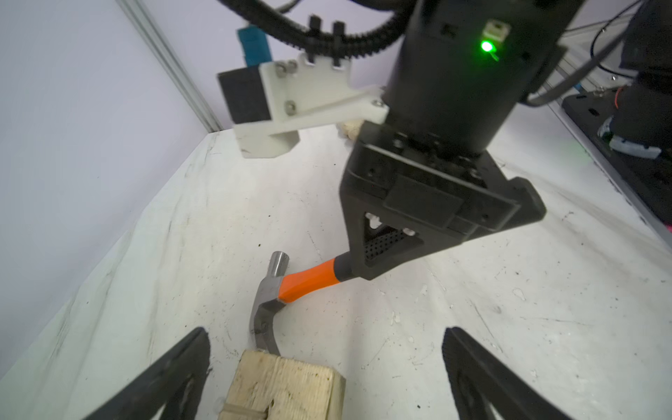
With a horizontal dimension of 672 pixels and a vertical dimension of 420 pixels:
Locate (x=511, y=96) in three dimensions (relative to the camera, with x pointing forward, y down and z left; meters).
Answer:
(0.092, -0.041, -0.071)

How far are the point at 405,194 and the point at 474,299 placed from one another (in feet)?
0.55

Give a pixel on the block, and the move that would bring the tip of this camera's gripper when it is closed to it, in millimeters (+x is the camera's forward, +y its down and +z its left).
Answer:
(287,389), offset (73, 71, 31)

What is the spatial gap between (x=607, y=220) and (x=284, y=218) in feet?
1.13

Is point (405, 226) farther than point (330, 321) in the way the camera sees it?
No

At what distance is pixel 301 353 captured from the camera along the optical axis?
220 mm

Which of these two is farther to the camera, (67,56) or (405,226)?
(67,56)

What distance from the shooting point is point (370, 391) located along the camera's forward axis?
186 millimetres

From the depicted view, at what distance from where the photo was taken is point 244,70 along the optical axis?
11.9 centimetres

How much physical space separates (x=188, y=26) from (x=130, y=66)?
15.0cm

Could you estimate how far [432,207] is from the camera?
0.309 feet

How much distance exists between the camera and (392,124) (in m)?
0.11

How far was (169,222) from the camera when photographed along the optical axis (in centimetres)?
42.8

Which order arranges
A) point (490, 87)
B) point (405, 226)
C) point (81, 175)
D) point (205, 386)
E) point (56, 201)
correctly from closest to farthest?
point (490, 87)
point (405, 226)
point (205, 386)
point (56, 201)
point (81, 175)

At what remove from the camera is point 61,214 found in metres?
0.40

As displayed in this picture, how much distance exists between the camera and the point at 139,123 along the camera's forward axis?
52.3cm

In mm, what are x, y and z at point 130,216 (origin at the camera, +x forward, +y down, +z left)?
(492, 18, 417)

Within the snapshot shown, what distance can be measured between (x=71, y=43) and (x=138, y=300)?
1.492 ft
